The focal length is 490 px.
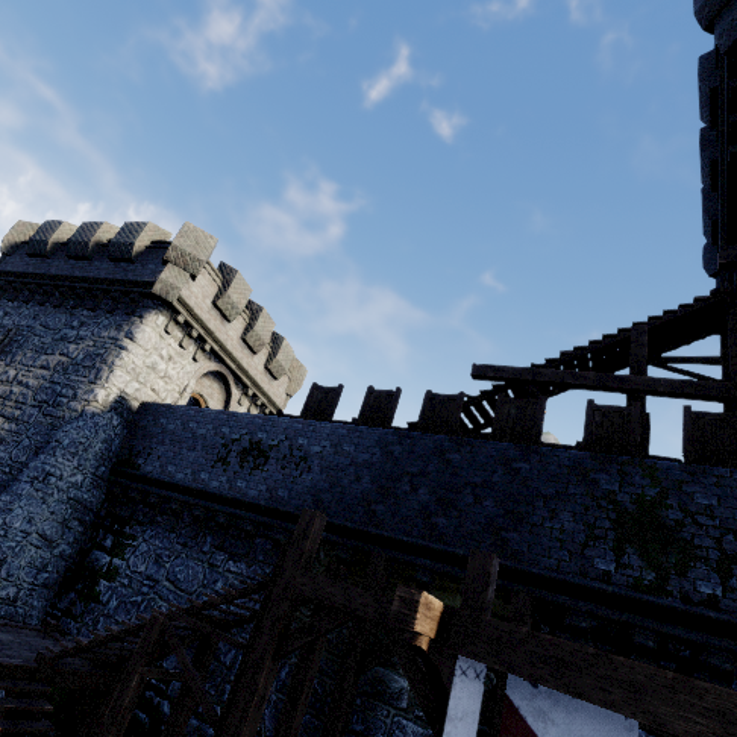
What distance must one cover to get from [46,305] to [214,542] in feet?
43.7

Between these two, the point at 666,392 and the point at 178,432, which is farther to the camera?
the point at 178,432

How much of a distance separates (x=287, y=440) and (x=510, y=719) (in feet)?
32.0

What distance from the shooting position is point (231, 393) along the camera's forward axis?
73.5 feet

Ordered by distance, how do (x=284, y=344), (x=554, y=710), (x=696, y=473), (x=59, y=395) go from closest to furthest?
(x=554, y=710), (x=696, y=473), (x=59, y=395), (x=284, y=344)

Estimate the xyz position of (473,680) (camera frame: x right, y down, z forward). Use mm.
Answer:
(1012, 3021, 4862)

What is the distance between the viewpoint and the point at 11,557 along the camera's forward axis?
13250 millimetres

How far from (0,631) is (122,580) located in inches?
137

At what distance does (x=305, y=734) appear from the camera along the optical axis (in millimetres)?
10018

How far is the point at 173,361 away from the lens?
18.8 metres

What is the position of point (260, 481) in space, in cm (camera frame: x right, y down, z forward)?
(-300, 308, 1330)

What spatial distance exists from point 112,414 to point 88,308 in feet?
16.2

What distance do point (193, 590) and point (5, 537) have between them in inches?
224

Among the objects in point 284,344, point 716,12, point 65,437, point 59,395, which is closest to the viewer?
point 716,12

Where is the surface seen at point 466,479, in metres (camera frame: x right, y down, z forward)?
(2.14, 2.46, 10.94)

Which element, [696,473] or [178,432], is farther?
[178,432]

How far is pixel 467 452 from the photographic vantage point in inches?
444

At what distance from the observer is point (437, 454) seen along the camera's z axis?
11.6 m

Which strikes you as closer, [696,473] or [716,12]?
[696,473]

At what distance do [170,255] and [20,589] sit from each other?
11500mm

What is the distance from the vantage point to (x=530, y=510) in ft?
33.0

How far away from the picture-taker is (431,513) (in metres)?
10.9

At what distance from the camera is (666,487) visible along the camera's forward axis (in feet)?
30.5
